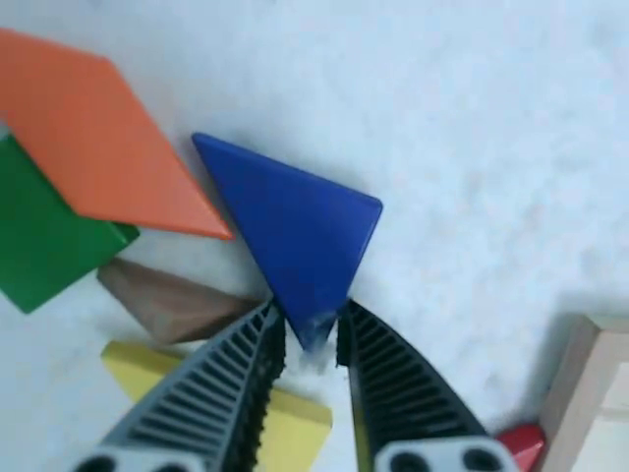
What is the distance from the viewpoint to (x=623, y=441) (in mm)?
140

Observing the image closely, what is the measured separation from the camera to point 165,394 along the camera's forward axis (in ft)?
0.282

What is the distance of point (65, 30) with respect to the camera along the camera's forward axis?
9.7cm

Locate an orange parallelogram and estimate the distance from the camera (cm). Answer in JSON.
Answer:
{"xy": [99, 147], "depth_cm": 9.4}

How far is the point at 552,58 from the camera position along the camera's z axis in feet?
0.333

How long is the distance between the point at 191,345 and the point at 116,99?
0.068 m

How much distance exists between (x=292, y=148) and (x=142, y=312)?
5.1 centimetres

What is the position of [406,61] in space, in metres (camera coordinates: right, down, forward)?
(0.021, -0.040, 0.101)

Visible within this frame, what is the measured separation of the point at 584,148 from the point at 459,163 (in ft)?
0.100

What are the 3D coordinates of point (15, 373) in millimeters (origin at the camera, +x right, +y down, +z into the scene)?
(-87, 40, 129)

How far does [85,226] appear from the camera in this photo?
10.3 centimetres

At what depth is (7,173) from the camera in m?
0.099

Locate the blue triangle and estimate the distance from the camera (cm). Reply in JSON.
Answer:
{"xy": [296, 231], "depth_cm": 10.4}

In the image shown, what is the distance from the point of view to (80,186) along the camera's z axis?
94 millimetres

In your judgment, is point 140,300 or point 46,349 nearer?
point 140,300

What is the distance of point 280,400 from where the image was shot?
0.131m

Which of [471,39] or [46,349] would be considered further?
[46,349]

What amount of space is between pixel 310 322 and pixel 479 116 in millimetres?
64
